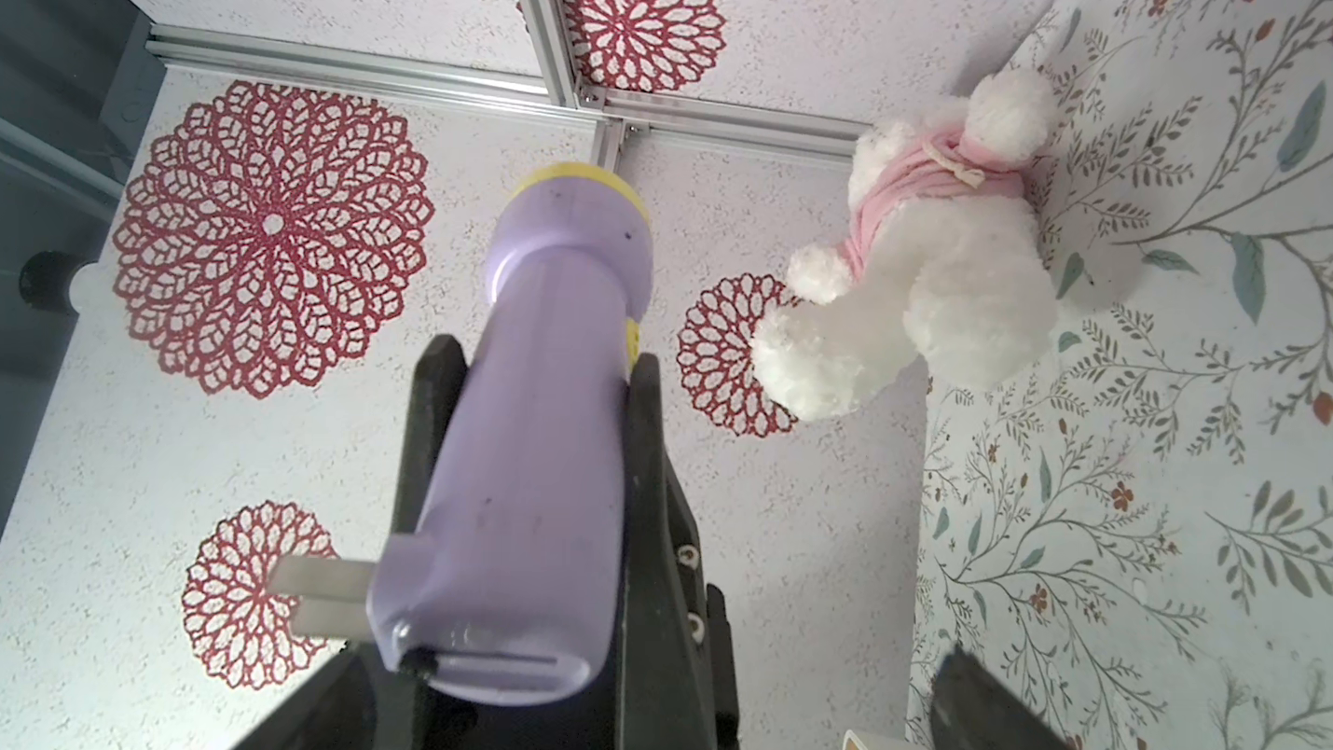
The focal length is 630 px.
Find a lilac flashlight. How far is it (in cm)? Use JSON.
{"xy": [495, 588], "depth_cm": 9.2}
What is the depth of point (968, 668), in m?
0.088
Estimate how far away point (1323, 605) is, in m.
0.210
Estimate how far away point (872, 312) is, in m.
0.410
